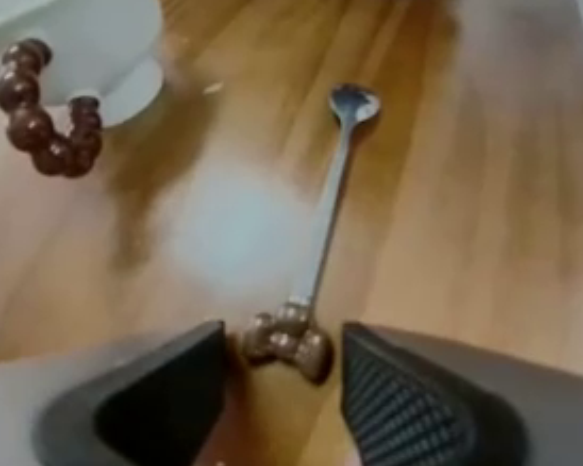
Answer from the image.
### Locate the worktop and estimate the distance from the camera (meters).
488,171, 0.130 meters

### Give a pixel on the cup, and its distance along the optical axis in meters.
69,22, 0.088 meters

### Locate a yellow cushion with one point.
I'd need a view that shows the yellow cushion, and this one doesn't.

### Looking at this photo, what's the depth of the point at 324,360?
Estimated at 0.108 meters.

